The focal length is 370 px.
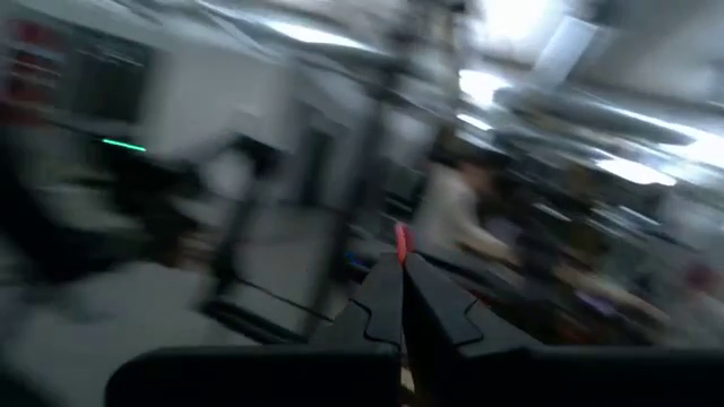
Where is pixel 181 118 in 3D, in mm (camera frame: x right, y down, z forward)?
(-2005, -952, 3979)

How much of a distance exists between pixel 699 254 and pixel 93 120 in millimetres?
5751

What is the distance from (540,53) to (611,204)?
1513 mm

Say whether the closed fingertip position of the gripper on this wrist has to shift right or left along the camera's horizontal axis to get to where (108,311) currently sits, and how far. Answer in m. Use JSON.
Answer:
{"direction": "left", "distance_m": 0.547}

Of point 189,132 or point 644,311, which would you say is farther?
point 189,132

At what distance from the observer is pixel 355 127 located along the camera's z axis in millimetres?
4101

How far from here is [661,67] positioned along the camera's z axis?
2.580m

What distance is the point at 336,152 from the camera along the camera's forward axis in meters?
4.136

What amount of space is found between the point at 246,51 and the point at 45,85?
1.906m

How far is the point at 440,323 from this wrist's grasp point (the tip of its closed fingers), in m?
0.043

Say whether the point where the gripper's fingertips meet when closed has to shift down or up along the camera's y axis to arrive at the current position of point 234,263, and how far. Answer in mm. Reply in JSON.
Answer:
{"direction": "down", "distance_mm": 114}

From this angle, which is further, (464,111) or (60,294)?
(464,111)

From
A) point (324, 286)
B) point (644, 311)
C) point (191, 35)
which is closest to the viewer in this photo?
point (324, 286)

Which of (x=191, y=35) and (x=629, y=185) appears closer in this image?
(x=629, y=185)

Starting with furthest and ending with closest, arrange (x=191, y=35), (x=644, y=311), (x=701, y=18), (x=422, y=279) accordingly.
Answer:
(x=191, y=35) > (x=644, y=311) > (x=701, y=18) > (x=422, y=279)

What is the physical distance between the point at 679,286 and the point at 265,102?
4141 mm

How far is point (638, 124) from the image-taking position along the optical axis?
313.1 cm

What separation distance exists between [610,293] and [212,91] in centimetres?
420.4

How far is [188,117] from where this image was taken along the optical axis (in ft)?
13.084

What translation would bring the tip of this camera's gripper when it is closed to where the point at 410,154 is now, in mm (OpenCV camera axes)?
(425, -520, 3493)

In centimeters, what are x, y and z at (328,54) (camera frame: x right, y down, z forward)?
(-40.2, -163.8, 398.1)

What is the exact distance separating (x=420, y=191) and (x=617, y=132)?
1851 mm

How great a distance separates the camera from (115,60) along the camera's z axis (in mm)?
3782

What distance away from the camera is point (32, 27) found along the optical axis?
333.1 centimetres

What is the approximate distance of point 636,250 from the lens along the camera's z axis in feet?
10.359

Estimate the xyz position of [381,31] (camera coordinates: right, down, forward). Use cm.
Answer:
(15.0, -161.6, 339.0)

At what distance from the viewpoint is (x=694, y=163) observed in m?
3.135
